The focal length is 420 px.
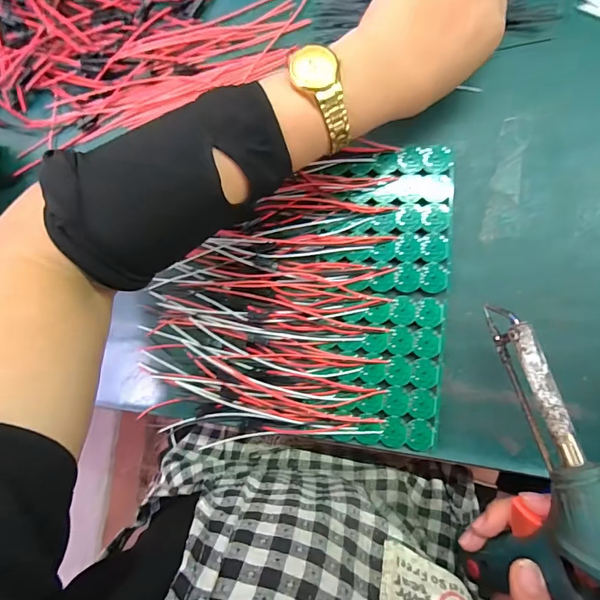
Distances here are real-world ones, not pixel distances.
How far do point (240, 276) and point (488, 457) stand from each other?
223mm

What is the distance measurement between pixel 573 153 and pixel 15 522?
0.39 meters

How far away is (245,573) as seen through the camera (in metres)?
0.18

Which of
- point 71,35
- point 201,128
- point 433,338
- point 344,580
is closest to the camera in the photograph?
point 344,580

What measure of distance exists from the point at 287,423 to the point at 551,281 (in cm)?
21.3

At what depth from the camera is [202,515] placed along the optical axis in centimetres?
20.7

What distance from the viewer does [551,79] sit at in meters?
0.31

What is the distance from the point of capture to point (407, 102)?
0.27m

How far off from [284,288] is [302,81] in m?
0.14

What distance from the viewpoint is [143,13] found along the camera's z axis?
1.124 ft

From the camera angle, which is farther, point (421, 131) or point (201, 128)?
point (421, 131)

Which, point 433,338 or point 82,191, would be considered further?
point 433,338

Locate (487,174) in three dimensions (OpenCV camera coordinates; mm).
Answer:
(138, -92, 308)

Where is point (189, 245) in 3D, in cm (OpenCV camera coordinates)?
(-6.6, -3.3, 25.3)

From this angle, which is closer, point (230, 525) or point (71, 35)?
point (230, 525)

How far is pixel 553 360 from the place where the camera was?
290mm

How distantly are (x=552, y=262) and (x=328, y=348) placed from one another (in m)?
0.17

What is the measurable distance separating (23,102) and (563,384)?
47.3 centimetres

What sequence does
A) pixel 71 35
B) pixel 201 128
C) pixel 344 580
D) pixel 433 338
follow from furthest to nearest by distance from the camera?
pixel 71 35
pixel 433 338
pixel 201 128
pixel 344 580

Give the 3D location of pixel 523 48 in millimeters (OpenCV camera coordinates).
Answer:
(165, -185, 309)

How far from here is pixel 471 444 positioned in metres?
0.30

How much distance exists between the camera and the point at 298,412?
30.4cm

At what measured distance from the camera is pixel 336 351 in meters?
0.31
